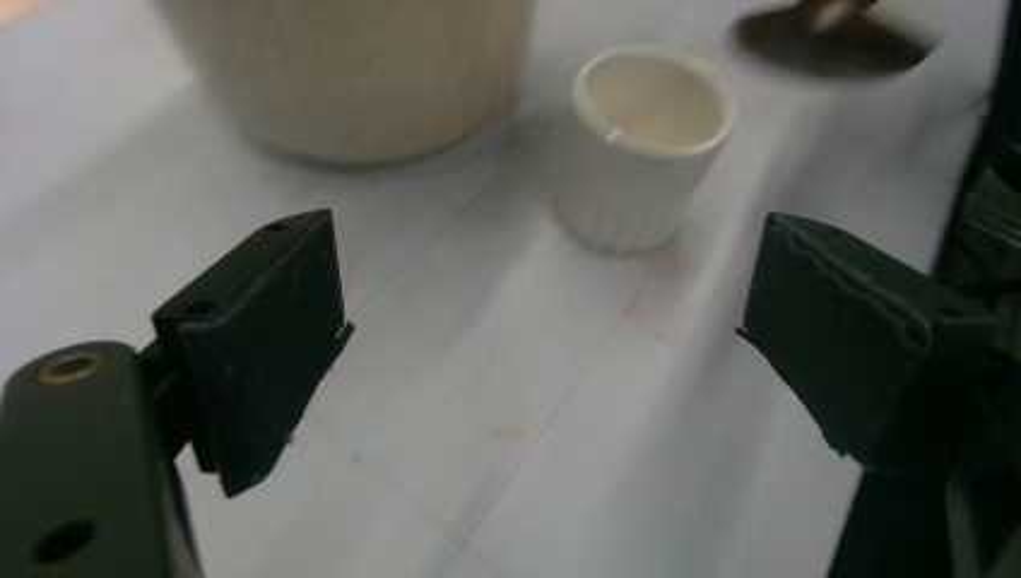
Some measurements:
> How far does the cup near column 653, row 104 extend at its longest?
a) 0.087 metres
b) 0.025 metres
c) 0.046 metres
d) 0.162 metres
a
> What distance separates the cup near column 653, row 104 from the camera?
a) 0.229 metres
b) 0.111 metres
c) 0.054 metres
a
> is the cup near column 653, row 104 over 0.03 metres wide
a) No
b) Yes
b
